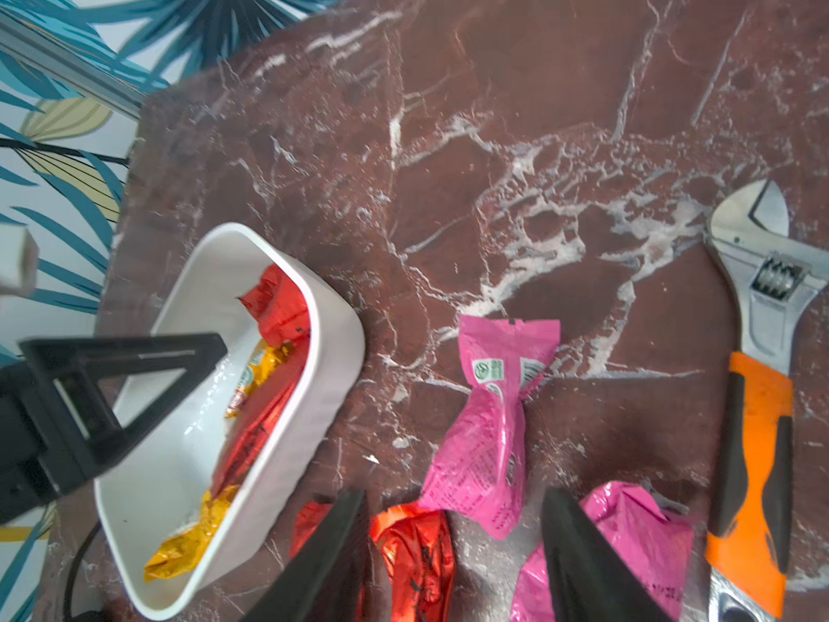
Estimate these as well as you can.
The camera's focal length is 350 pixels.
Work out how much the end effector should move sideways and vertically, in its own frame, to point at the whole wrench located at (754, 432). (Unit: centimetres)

Right by 14 centimetres; down by 3 centimetres

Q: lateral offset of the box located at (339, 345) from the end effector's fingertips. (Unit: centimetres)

Left by 8 centimetres

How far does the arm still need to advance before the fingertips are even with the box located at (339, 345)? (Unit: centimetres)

13 centimetres

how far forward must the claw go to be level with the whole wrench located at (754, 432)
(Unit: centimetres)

6 centimetres

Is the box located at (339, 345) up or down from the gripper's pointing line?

Down

